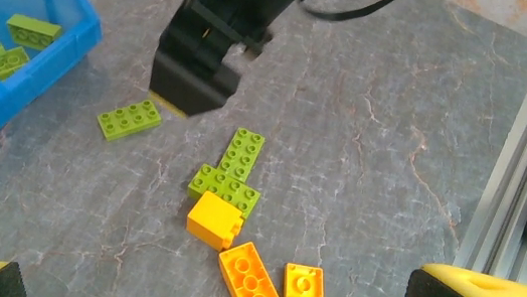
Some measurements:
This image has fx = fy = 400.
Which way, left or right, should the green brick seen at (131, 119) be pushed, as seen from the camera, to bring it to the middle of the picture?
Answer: right
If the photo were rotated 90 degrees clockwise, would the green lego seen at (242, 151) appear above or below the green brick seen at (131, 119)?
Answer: below
